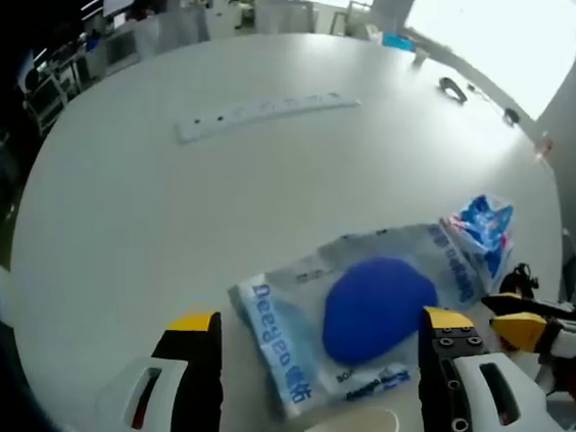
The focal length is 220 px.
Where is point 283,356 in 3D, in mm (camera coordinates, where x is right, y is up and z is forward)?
(-5, -90, 119)

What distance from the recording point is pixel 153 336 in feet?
0.43

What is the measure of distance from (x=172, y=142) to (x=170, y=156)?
28mm

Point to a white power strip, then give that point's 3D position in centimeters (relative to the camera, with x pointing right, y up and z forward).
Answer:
(265,113), at (-3.5, 14.4, 28.2)

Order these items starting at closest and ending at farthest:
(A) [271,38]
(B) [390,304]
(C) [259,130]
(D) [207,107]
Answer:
(B) [390,304], (C) [259,130], (D) [207,107], (A) [271,38]

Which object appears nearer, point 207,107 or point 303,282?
point 303,282

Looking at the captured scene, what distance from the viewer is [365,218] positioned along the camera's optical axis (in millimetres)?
204

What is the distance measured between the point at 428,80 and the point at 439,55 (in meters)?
1.74

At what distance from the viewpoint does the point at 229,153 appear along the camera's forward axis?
9.22 inches

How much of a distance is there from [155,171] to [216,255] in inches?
5.28

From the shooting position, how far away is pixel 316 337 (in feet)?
0.44

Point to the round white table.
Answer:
(120,204)

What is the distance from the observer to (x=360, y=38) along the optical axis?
1057mm

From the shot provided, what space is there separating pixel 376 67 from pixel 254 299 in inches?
25.91

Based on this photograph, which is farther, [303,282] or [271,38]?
[271,38]

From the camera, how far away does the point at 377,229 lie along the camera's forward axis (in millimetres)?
198

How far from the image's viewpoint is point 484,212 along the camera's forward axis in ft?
0.70

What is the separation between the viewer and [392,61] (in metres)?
0.58

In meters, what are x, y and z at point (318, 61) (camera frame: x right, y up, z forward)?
(0.062, 0.383, 0.435)
